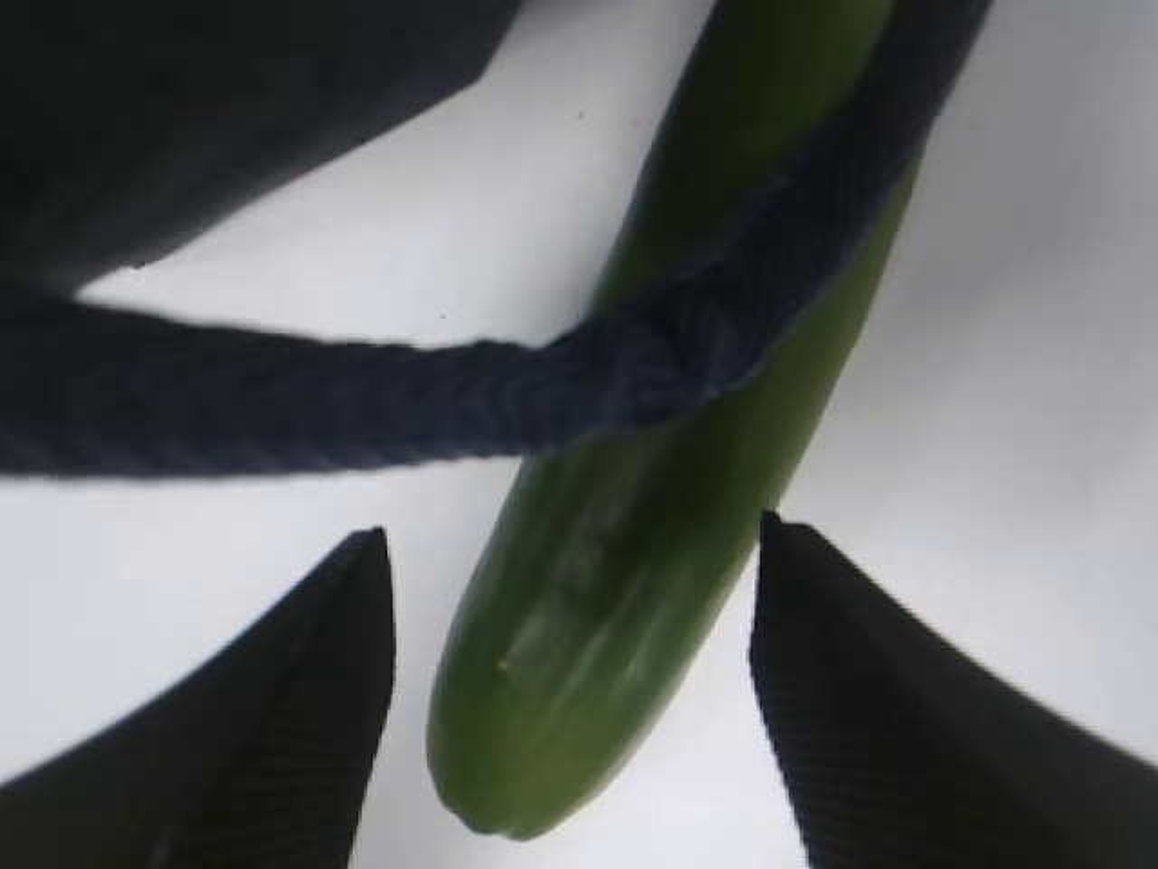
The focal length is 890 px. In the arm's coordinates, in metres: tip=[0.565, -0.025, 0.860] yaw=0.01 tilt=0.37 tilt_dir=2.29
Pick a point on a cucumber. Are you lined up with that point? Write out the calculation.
Cucumber: at (699, 491)
Spot straight below the gripper: (603, 543)
Gap right in the image: about 0.015 m
Gap up in the image: about 0.009 m
Image right, in the arm's axes = (cos(yaw), sin(yaw)) = (cos(0.01), sin(0.01)) = (1.000, 0.010)
Image up, in the arm's axes = (-sin(yaw), cos(yaw)) = (-0.010, 1.000)
Move = gap right * image right + gap up * image up = 0.015 * (1.000, 0.010) + 0.009 * (-0.010, 1.000) = (0.015, 0.009) m
Target = tip + move = (0.565, -0.025) + (0.015, 0.009) = (0.580, -0.016) m
Distance to move = sqrt(0.015^2 + 0.009^2) = 0.017 m
Lined up (within 0.02 m)? 0.017 < 0.02, so yes
